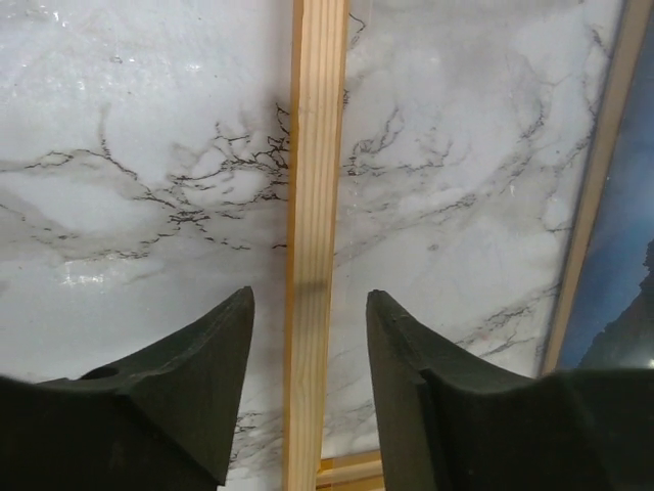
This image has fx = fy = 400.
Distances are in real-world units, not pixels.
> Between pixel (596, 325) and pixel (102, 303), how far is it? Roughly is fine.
Approx. 27 cm
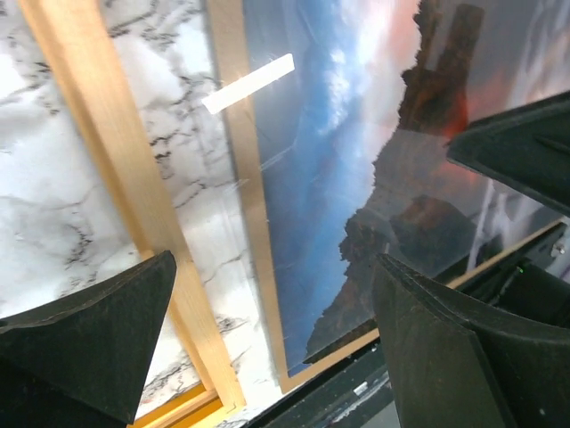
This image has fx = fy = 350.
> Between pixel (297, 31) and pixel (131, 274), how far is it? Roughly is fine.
Approx. 12 cm
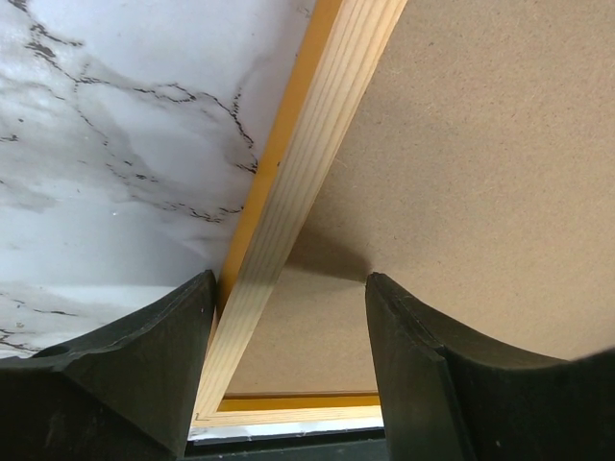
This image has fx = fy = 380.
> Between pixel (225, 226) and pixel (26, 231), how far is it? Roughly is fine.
Approx. 6 cm
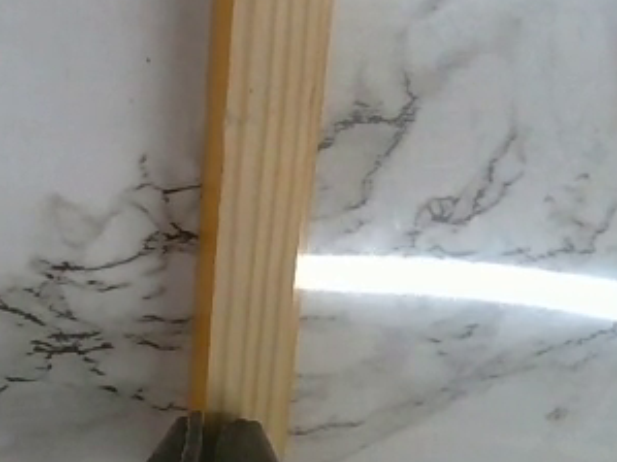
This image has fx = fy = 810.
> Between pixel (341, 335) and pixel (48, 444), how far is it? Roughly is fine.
Approx. 6 cm
